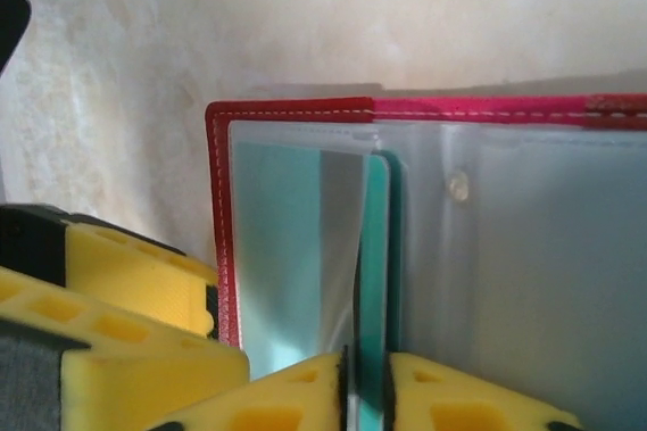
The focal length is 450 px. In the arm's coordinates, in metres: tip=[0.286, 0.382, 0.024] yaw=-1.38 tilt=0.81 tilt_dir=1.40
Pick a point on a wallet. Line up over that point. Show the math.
Wallet: pixel (531, 243)
Spot straight below the gripper: (367, 375)
Offset right in the picture ≈ 0.031 m
Offset up in the picture ≈ 0.033 m
Picture right, in the arm's axes = (cos(yaw), sin(yaw)) = (cos(-1.38), sin(-1.38)) = (0.190, -0.982)
Picture up, in the arm's axes = (-sin(yaw), cos(yaw)) = (0.982, 0.190)
Move = offset right × picture right + offset up × picture up = 0.031 × (0.190, -0.982) + 0.033 × (0.982, 0.190) = (0.038, -0.024) m
Goal = tip + move = (0.286, 0.382) + (0.038, -0.024) = (0.324, 0.358) m
Length of the move = √(0.038² + (-0.024)²) = 0.045 m
Lined up before the move (within 0.02 m)? 0.045 ≥ 0.02, so no
